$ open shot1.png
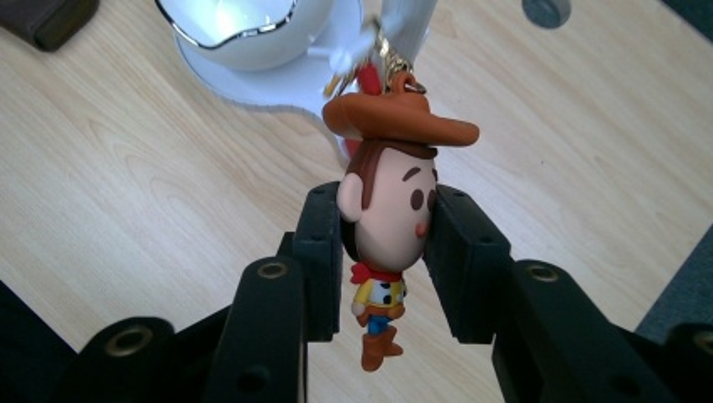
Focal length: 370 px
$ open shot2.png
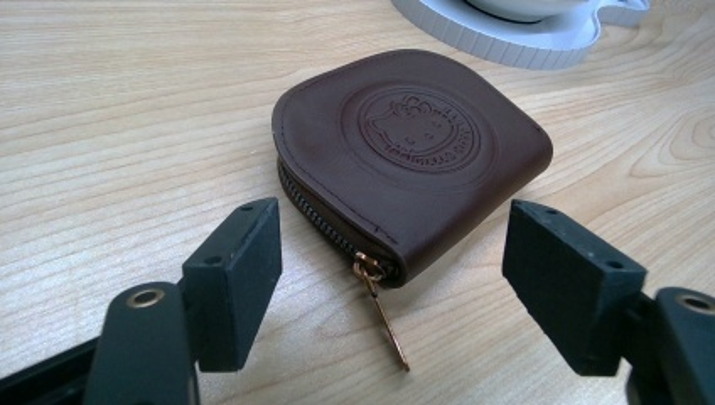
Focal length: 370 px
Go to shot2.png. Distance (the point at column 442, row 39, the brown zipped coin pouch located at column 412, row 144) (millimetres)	145
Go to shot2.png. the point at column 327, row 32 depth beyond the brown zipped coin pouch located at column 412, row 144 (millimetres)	88
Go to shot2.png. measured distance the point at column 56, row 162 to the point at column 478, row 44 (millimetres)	235
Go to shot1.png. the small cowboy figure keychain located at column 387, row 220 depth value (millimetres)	92
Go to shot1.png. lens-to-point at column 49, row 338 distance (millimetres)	341
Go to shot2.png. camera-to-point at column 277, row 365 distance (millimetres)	109
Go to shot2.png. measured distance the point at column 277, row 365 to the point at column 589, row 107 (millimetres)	239
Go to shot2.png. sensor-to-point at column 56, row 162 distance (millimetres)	134
